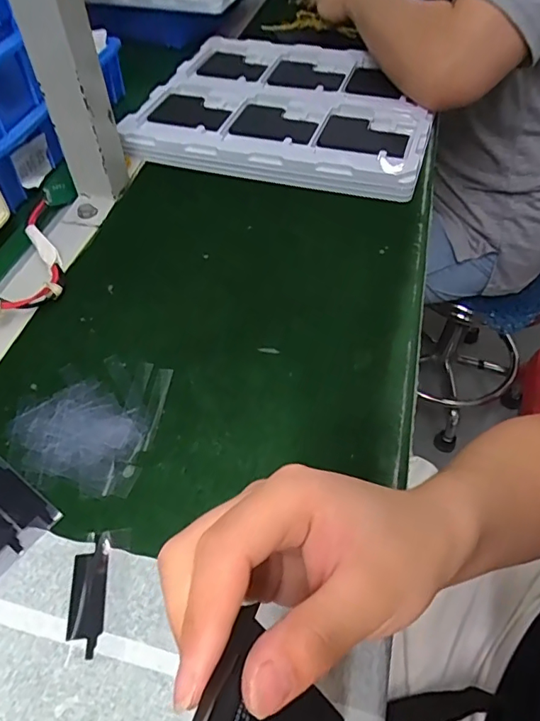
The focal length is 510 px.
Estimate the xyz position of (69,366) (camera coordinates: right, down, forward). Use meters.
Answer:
(-0.147, 0.004, 0.373)

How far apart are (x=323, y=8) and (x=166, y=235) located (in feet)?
1.45

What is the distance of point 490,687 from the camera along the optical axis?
0.41 metres

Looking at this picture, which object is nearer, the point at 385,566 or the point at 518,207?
the point at 385,566

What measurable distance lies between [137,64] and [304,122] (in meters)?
0.36

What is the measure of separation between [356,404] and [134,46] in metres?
0.67

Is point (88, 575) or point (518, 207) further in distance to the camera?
point (518, 207)

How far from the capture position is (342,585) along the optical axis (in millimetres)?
160

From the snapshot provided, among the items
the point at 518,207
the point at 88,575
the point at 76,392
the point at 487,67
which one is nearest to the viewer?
the point at 88,575

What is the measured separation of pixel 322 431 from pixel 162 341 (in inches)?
5.51

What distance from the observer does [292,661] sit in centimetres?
14.3

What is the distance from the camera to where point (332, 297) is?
1.396 ft

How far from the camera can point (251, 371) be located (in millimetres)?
366

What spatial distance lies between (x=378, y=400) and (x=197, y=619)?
228 mm

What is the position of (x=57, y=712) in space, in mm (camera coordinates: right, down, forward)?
(-102, 168, 243)

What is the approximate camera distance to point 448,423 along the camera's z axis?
43.46 inches

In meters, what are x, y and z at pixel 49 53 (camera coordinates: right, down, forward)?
(-0.171, -0.237, 0.392)

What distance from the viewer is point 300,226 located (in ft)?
1.55

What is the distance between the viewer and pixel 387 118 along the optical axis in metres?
0.53

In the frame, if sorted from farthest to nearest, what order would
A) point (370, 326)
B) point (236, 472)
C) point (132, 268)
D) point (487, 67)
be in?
point (487, 67) → point (132, 268) → point (370, 326) → point (236, 472)

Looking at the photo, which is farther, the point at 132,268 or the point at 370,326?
the point at 132,268

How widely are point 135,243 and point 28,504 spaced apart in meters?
0.25

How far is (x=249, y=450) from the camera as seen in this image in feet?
1.07
